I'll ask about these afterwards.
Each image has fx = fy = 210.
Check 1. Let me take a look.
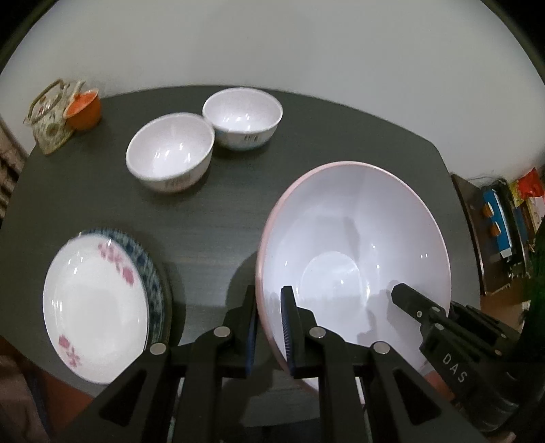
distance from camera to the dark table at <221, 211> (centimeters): 26.1
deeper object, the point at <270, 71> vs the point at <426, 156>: point at <426, 156>
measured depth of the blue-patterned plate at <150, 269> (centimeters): 19.7
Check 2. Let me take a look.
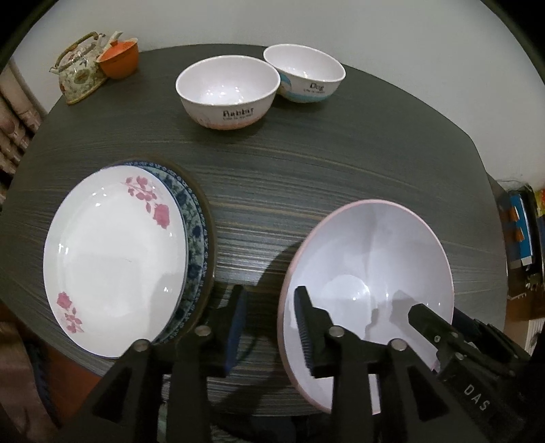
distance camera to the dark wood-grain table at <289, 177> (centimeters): 21.6
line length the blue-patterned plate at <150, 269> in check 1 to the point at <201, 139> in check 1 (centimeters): 17.2
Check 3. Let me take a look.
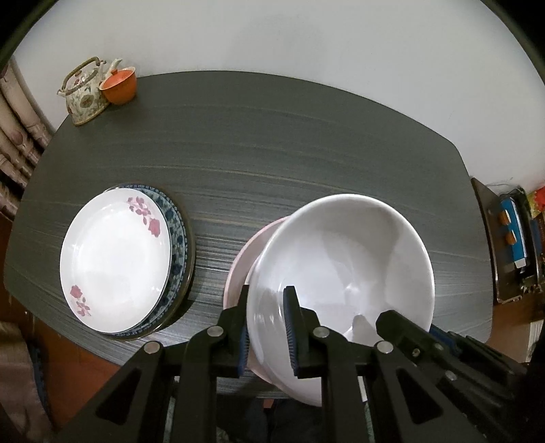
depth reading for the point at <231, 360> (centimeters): 6.6
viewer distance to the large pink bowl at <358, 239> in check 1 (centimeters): 15.5
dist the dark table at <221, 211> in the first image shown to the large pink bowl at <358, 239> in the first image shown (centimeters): 17.0
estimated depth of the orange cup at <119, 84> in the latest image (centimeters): 24.5
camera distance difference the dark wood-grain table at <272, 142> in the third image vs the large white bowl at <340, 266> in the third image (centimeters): 15.5
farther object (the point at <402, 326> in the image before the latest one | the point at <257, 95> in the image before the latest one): point at <257, 95> in the image before the latest one
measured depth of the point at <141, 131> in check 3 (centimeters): 28.1
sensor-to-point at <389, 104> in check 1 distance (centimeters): 38.7
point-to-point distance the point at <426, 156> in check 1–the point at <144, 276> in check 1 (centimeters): 65.1
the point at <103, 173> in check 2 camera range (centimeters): 15.7
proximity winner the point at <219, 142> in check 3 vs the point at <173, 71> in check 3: point at <219, 142> in check 3
